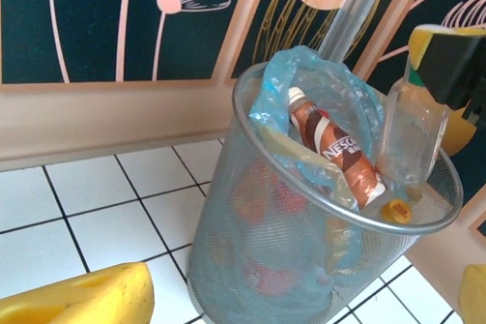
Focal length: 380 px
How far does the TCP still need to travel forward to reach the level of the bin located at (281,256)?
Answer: 207 mm
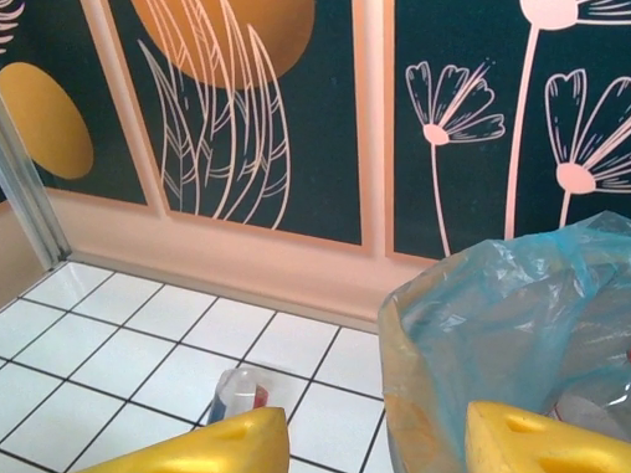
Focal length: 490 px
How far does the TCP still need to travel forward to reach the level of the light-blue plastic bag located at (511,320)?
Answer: 193 mm
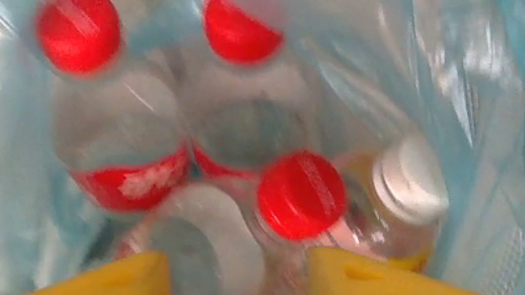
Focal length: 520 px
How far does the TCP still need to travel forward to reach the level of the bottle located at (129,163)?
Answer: 129 mm
